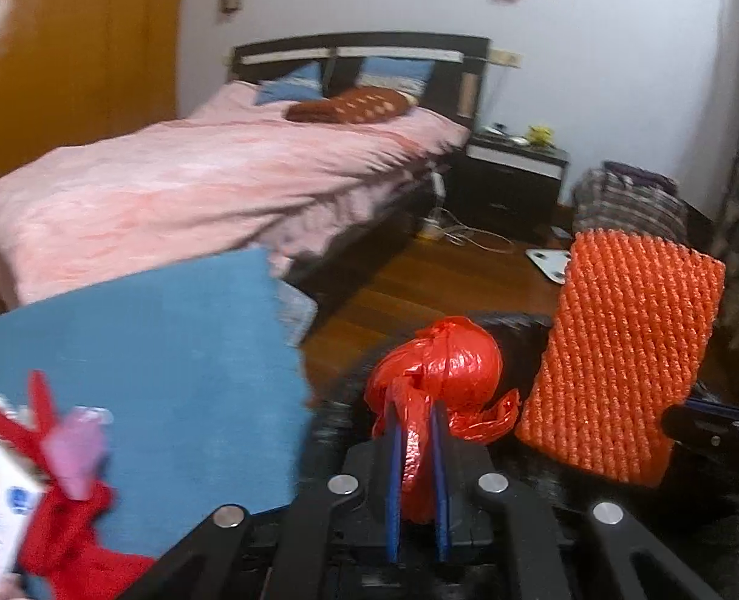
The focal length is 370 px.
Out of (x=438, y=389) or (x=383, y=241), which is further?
(x=383, y=241)

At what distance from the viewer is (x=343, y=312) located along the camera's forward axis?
1.211 metres

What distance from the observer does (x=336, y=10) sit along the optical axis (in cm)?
188.4

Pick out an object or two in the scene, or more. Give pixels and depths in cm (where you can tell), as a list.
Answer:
- blue table (173, 364): 29.7 cm
- pink wrapper (79, 449)
- bed (203, 175): 73.7 cm
- knotted red plastic bag (446, 370): 13.3 cm
- orange sheet (622, 351): 16.3 cm

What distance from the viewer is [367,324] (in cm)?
115.7

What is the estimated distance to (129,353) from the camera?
0.995ft

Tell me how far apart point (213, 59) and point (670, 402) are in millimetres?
3479

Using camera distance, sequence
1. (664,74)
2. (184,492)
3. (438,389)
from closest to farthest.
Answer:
(438,389), (184,492), (664,74)

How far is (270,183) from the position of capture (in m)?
0.823

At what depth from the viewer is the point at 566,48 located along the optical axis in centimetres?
143.0

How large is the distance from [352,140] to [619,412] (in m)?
1.136

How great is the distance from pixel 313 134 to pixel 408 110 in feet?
2.493

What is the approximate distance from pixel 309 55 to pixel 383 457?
262.2 centimetres

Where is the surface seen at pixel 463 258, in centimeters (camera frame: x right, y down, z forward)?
(39.8, -18.1, 155.3)

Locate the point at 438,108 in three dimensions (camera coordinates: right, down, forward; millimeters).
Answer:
(351, -1066, 1840)

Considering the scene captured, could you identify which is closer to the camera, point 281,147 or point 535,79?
point 281,147

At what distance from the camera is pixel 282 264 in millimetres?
899

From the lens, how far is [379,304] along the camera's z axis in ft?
4.096
